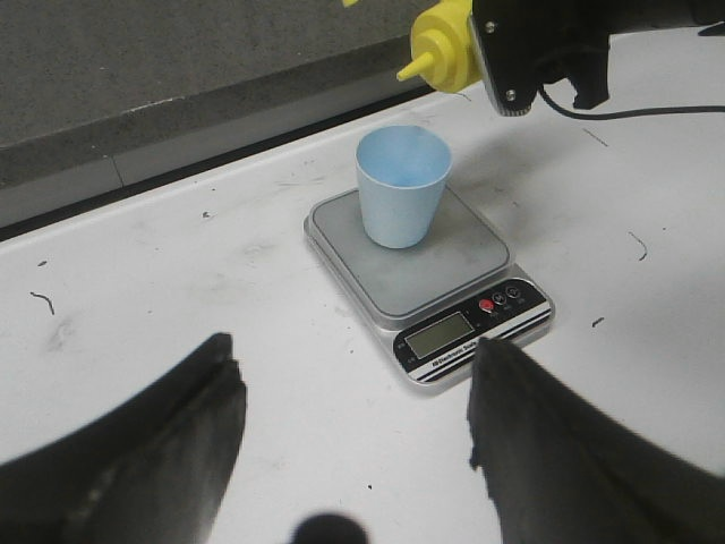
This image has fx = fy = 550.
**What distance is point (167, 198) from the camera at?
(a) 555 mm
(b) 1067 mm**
a

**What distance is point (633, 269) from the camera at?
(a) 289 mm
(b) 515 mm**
b

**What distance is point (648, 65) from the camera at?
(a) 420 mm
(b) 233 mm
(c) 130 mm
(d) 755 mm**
d

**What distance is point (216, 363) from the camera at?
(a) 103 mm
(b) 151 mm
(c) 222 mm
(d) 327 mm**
a

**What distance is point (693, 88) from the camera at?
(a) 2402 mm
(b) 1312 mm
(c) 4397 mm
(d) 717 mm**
d

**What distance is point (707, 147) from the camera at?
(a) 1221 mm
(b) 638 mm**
b

